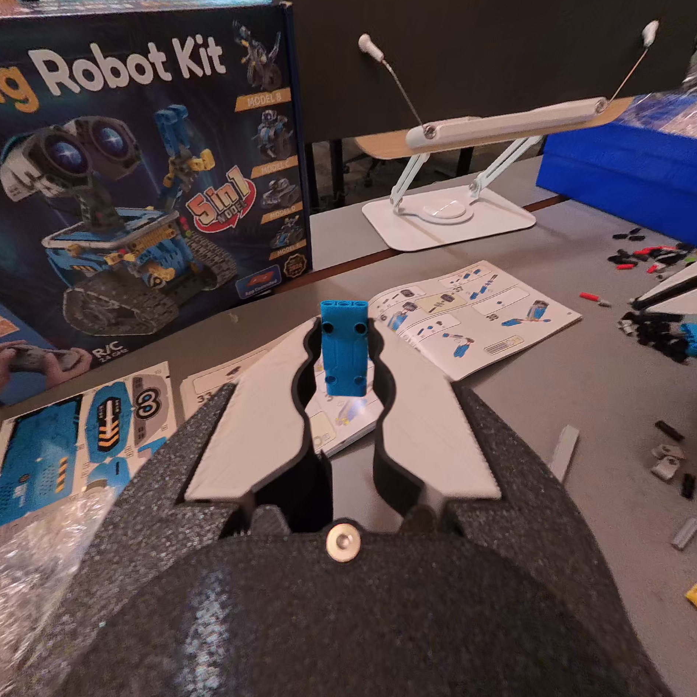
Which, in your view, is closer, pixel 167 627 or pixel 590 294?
pixel 167 627

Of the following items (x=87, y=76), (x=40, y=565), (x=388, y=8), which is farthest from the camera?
(x=388, y=8)

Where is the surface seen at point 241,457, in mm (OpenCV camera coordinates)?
(-25, 26, 70)

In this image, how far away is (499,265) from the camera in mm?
366

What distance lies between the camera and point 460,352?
0.849ft

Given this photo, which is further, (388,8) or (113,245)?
(388,8)

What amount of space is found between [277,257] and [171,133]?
14.0 centimetres

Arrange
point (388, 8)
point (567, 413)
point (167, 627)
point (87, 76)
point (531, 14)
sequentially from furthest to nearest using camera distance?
point (531, 14), point (388, 8), point (567, 413), point (87, 76), point (167, 627)

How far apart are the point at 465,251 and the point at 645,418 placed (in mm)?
255

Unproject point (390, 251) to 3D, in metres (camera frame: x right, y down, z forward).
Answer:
(0.056, -0.130, 0.403)

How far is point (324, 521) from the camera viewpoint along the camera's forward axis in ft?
0.617

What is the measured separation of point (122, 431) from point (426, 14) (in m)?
0.434

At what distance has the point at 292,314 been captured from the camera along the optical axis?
0.325m

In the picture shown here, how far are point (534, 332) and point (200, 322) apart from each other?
33.9 centimetres

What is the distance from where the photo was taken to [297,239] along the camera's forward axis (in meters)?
0.332

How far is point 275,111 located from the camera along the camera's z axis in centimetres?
23.9

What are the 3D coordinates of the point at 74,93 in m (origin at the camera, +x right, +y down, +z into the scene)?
(-0.158, -0.147, 0.171)

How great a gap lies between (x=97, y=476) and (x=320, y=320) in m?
0.212

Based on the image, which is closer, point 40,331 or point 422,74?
point 40,331

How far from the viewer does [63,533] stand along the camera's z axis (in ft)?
0.507

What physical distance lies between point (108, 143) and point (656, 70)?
53.3 centimetres

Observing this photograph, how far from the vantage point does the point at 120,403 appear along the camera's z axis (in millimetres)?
255

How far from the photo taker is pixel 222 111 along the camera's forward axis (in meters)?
0.218
